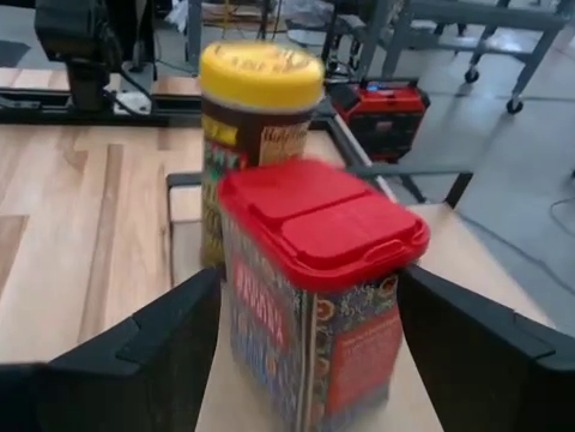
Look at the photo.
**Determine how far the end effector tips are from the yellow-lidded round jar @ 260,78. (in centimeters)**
7.2 centimeters

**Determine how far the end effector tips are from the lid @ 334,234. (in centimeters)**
1.6 centimeters

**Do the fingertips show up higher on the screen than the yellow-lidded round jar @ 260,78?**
no

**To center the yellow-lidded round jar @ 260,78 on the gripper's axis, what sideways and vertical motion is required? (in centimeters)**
left 1.6 centimeters and up 5.3 centimeters

